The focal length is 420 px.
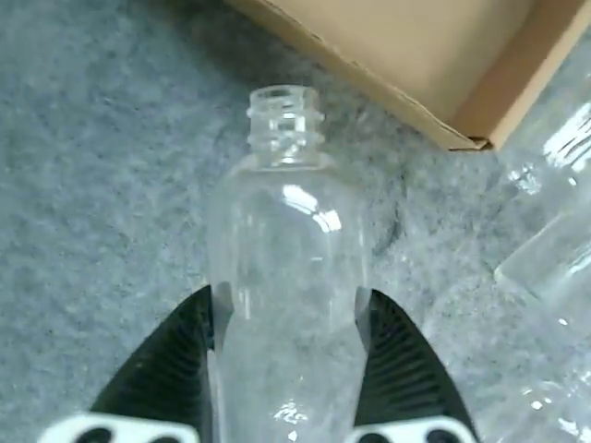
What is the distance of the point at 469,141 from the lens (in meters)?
0.146

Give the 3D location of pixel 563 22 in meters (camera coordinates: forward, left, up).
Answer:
(0.146, -0.090, 0.070)

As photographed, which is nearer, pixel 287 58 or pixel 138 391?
pixel 138 391

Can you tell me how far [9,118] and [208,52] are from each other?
87 millimetres

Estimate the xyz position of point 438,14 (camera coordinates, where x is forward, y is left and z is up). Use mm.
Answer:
(175, -55, 87)

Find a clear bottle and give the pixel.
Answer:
(291, 231)

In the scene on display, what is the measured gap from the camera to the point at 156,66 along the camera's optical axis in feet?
0.572

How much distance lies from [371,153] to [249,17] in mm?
76

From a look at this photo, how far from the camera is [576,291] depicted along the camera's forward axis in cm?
19.4

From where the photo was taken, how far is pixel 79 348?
0.618 feet

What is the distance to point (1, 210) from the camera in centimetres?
17.8

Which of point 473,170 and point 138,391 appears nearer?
point 138,391

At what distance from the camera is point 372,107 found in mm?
180

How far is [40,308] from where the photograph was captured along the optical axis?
0.607 ft

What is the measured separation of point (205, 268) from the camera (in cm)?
18.6

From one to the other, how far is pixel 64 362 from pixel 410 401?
16.9 cm

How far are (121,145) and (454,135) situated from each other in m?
0.134
